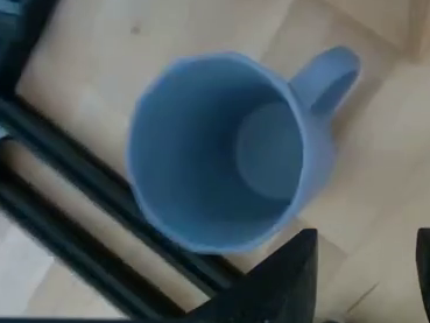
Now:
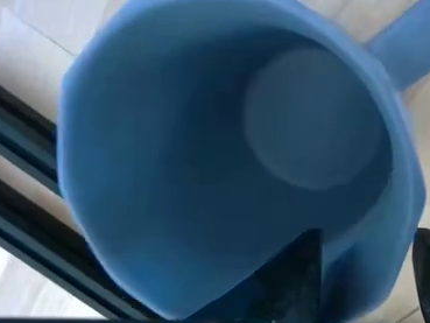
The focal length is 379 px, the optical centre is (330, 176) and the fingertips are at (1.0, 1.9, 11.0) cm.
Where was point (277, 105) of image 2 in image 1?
[257, 139]
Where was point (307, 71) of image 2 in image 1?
[274, 117]
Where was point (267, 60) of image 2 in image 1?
[251, 110]
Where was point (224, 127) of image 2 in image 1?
[221, 152]
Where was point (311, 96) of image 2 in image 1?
[279, 132]
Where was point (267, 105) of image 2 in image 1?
[250, 139]
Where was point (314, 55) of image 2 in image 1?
[278, 106]
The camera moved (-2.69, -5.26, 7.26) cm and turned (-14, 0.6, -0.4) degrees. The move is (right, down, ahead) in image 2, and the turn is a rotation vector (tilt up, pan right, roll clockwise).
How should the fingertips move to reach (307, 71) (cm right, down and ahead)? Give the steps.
Same point in image 1: (274, 117)
Lens distortion: small
With the camera's turn undone = (274, 117) rotated by (14, -0.6, 0.4) degrees = (266, 16)
Parallax in y = 16 - 71 = -55 px
Pixels from centre = 16 - 176 = -160 px
Depth = (focal length × move down - pixels from centre × move ahead) / parallax = (379 × (-5.26) - (-160) × 7.26) / (-55) = (-1993.54 - (-1161.6)) / (-55) = -831.94 / (-55) = 15.1 cm
Right of the camera = (x - centre x) × depth / focal length = (307 - 330) × 15.1 / 379 = -0.9 cm
Down from the camera = (y - centre y) × depth / focal length = (71 - 176) × 15.1 / 379 = -4.2 cm
From the fingertips = (right, down, depth) - fingertips = (-0.9, -4.2, 15.1) - (1.0, 1.9, 11.0) = (-1.9, -6.1, 4.1) cm
Is that point where the fingertips would close? no
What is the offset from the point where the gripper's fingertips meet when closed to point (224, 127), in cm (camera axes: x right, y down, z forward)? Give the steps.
Same point in image 1: (221, 152)
Lens distortion: small
With the camera's turn undone = (221, 152) rotated by (14, -0.6, 0.4) degrees = (212, 55)
Parallax in y = 55 - 127 = -72 px
Pixels from centre = 55 - 176 = -121 px
Depth = (focal length × move down - pixels from centre × move ahead) / parallax = (379 × (-5.26) - (-121) × 7.26) / (-72) = (-1993.54 - (-878.46)) / (-72) = -1115.08 / (-72) = 15.5 cm
Right of the camera = (x - centre x) × depth / focal length = (224 - 330) × 15.5 / 379 = -4.3 cm
Down from the camera = (y - centre y) × depth / focal length = (127 - 176) × 15.5 / 379 = -2.0 cm
From the fingertips = (right, down, depth) - fingertips = (-4.3, -2.0, 15.5) - (1.0, 1.9, 11.0) = (-5.3, -3.9, 4.5) cm
Is that point where the fingertips would close? no
